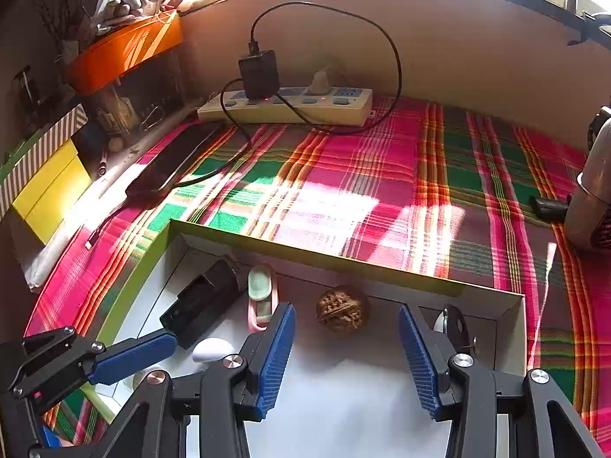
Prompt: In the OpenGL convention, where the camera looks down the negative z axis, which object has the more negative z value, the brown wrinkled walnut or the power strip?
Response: The power strip.

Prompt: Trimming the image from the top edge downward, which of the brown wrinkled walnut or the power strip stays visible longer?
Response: The brown wrinkled walnut.

